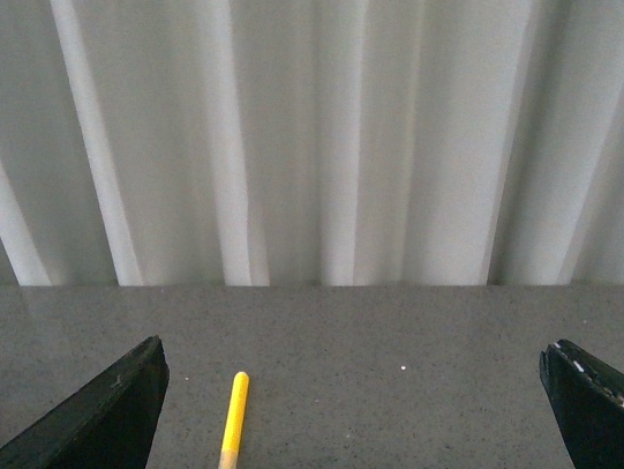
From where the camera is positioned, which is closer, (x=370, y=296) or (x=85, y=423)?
(x=85, y=423)

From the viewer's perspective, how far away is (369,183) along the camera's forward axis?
22.98 inches

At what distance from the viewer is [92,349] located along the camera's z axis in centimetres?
53.8

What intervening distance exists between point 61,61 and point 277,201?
30.7cm

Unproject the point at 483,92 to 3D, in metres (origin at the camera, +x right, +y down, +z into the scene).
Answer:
(0.194, -0.159, 0.522)

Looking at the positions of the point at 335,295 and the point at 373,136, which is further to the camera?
the point at 335,295

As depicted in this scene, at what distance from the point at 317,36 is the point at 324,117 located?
9.1 cm

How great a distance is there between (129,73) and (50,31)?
0.351 ft

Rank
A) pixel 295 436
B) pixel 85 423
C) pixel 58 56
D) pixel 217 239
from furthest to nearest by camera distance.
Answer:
pixel 217 239, pixel 58 56, pixel 295 436, pixel 85 423

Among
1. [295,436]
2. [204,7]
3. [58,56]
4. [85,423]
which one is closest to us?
[85,423]

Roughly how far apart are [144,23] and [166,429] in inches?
17.17

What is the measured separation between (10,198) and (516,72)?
626 mm

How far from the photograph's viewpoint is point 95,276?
2.315 ft

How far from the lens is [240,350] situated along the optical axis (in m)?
0.53

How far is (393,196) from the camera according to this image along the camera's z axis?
62.8cm

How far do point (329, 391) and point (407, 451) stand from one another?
0.329ft

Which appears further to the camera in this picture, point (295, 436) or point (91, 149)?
point (91, 149)

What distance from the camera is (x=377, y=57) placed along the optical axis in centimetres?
51.2

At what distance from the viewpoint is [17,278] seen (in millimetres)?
669

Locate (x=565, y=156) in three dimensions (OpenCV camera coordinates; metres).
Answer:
(0.312, -0.096, 0.567)

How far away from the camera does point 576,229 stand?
59.7 centimetres

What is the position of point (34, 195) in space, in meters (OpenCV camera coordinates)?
(-0.370, -0.051, 0.606)

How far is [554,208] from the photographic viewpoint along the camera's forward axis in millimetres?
599
